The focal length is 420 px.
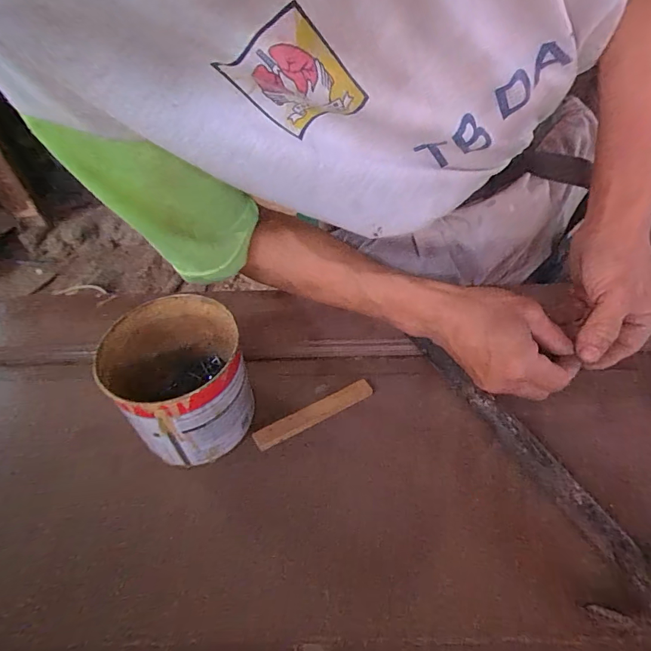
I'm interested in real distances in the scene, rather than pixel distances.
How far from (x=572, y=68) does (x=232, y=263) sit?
0.306m

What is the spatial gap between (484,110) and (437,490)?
30.2 cm

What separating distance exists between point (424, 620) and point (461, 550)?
57 mm

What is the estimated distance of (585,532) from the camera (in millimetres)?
308

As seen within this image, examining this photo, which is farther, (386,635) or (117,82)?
(386,635)

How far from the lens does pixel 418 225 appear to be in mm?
350

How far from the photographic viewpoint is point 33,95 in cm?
21.5

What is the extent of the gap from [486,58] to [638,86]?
0.142 metres

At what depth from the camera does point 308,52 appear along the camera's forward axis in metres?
0.231

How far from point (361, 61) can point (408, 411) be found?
28.3cm

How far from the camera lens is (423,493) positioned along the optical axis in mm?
354

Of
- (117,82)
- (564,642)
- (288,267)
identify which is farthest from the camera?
(288,267)

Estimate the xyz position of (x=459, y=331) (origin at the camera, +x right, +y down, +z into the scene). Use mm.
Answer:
(108, 5, 336)

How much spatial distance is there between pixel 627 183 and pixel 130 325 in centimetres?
42.0

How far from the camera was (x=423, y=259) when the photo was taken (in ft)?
1.370

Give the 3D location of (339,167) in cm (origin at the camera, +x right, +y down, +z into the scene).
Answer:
(1.0, -10.7, 28.3)

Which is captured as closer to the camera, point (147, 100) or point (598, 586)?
point (147, 100)

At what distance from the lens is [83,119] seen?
22.4 cm

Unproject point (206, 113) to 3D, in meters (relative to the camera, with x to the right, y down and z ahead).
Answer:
(-0.067, -0.120, 0.236)

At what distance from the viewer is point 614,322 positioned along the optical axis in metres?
0.324

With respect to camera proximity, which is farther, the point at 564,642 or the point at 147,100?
the point at 564,642

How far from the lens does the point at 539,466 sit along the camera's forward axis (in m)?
0.336

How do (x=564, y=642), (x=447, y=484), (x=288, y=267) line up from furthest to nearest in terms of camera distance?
(x=288, y=267) → (x=447, y=484) → (x=564, y=642)
